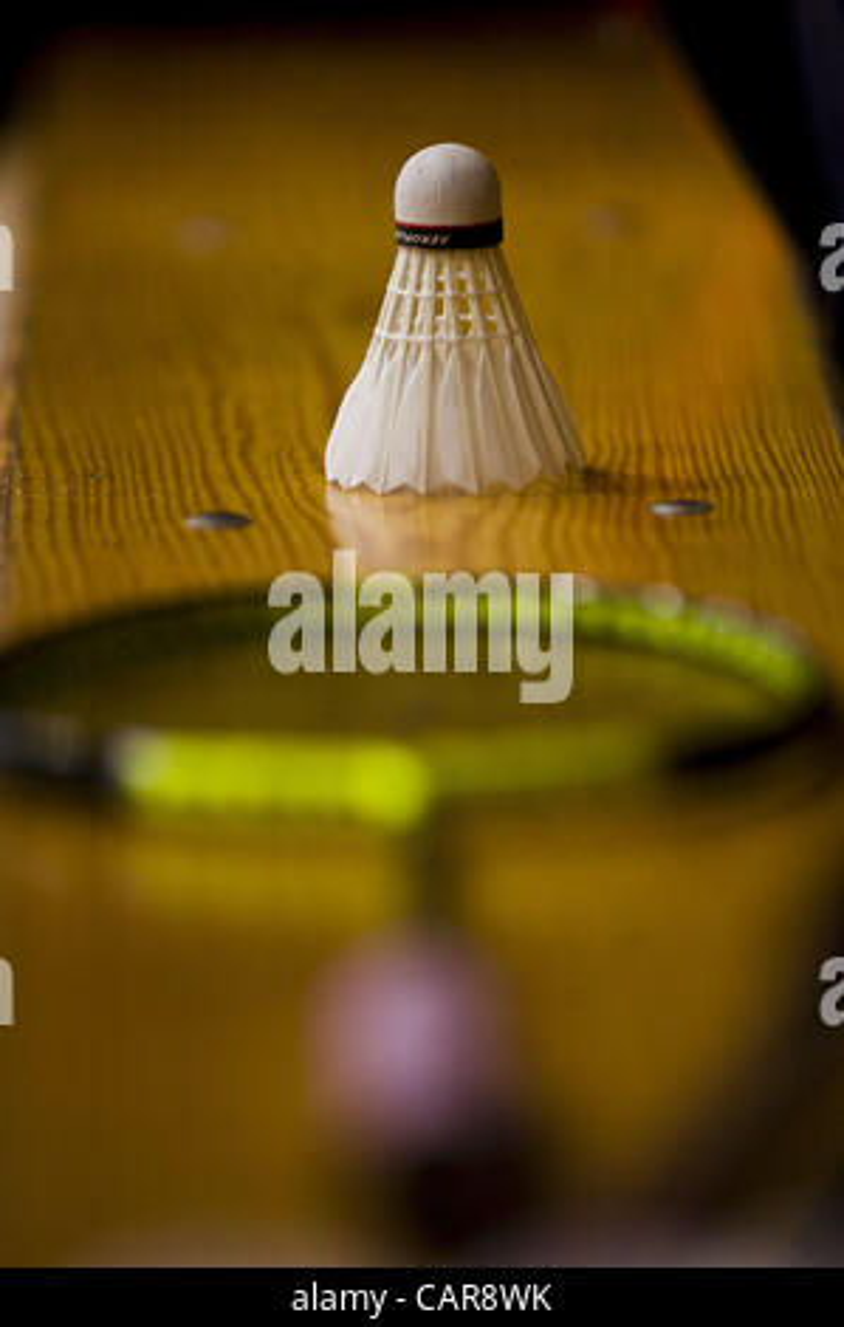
the cork tip of shuttlecock located at <447, 187> observed depth = 38.1 in
the black band on shuttlecock located at <450, 235> z-depth = 38.3 in
depth of the shuttlecock located at <450, 351> = 38.3 in
the surface at <433, 399> or the surface at <630, 345> farther away = the surface at <630, 345>
camera-to-surface at <162, 941> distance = 30.5 in
the surface at <410, 721> depth (from camera) = 30.7 in
direct distance the shuttlecock located at <450, 351>–the surface at <162, 941> = 9.6 in
